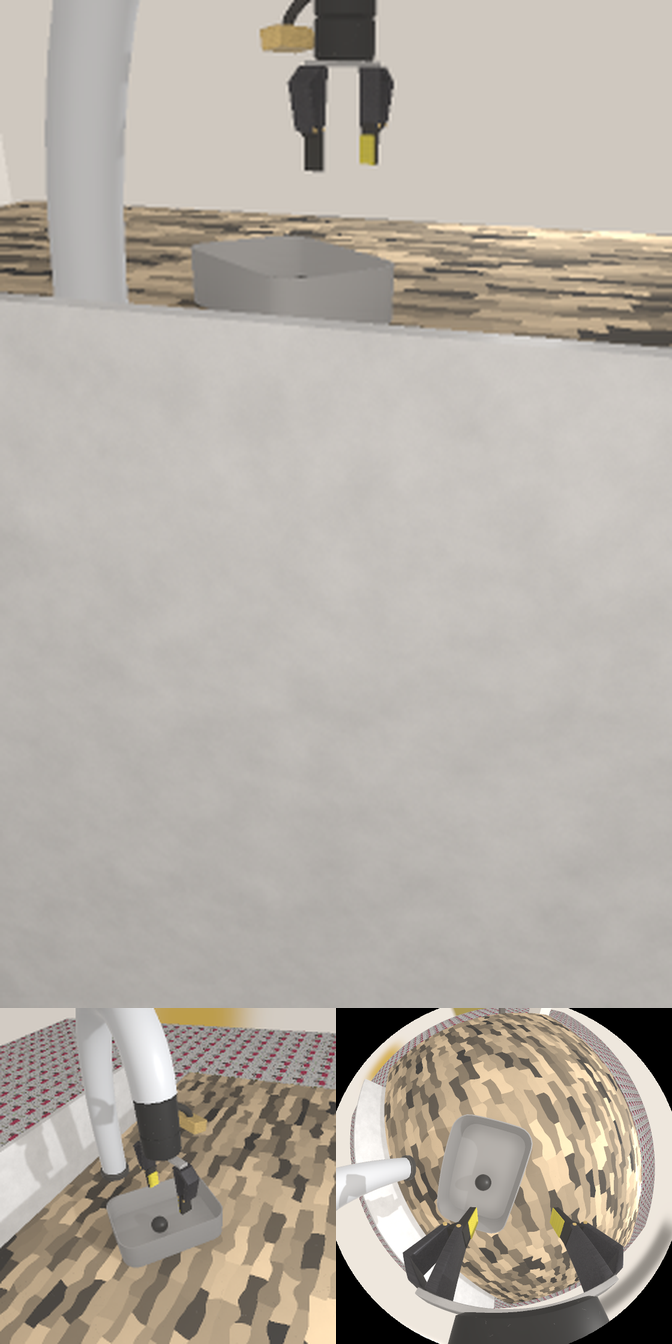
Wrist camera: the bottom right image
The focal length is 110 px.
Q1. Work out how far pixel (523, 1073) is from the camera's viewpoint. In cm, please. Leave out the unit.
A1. 24.9

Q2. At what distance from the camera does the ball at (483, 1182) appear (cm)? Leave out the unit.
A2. 26.2

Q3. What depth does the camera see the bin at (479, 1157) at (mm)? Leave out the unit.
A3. 294

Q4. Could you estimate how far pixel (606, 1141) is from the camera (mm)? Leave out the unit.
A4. 283

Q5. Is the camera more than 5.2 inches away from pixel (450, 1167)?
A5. Yep

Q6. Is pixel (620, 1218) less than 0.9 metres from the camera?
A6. Yep

